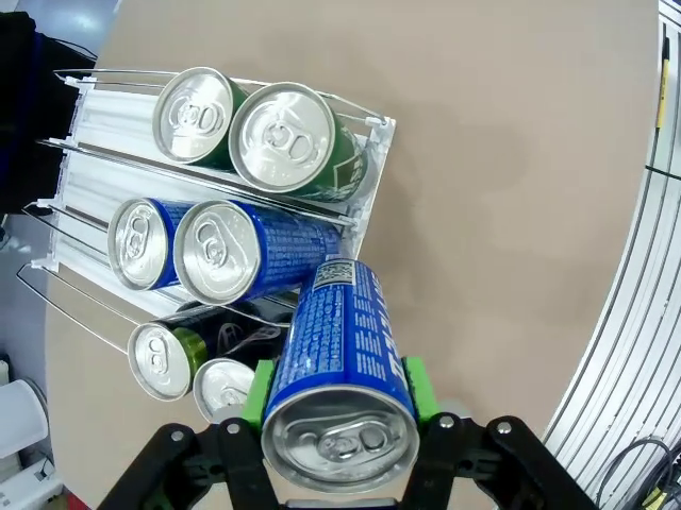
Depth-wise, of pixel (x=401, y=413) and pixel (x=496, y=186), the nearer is pixel (x=401, y=413).
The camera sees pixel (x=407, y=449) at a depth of 4.1 inches.
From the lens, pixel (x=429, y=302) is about 11.9 inches away.
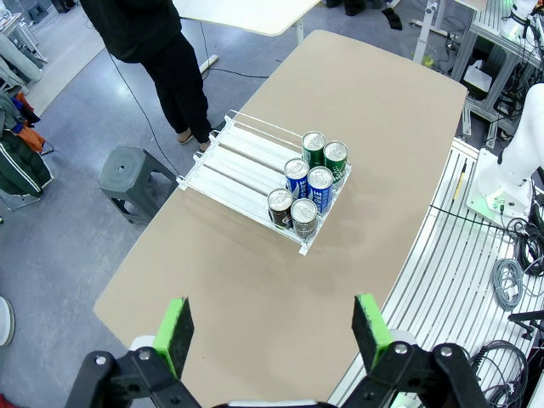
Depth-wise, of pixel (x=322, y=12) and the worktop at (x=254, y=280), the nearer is the worktop at (x=254, y=280).
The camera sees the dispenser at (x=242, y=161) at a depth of 31.4 inches.
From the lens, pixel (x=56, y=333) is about 59.3 inches away.
